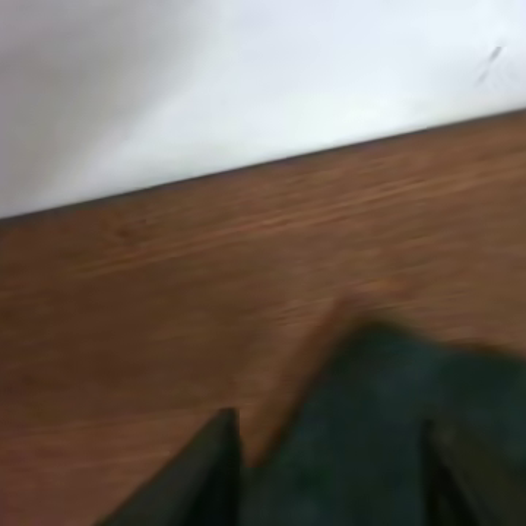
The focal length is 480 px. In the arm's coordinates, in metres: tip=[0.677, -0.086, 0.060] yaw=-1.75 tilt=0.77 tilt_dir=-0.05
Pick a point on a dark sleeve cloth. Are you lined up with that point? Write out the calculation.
Dark sleeve cloth: at (509, 425)
Spot straight below the gripper: (352, 425)
Error right in the image ≈ 0.048 m
Error up in the image ≈ 0.001 m
Image right, in the arm's axes = (cos(yaw), sin(yaw)) = (cos(-1.75), sin(-1.75)) = (-0.178, -0.984)
Image up, in the arm's axes = (-sin(yaw), cos(yaw)) = (0.984, -0.178)
Move = error right · image right + error up · image up = 0.048 · (-0.178, -0.984) + 0.001 · (0.984, -0.178) = (-0.008, -0.047) m
New position = tip + move = (0.677, -0.086) + (-0.008, -0.047) = (0.669, -0.133) m
Length of the move = √((-0.008)² + (-0.047)²) = 0.048 m
Lined up (within 0.02 m)? 0.048 ≥ 0.02, so no
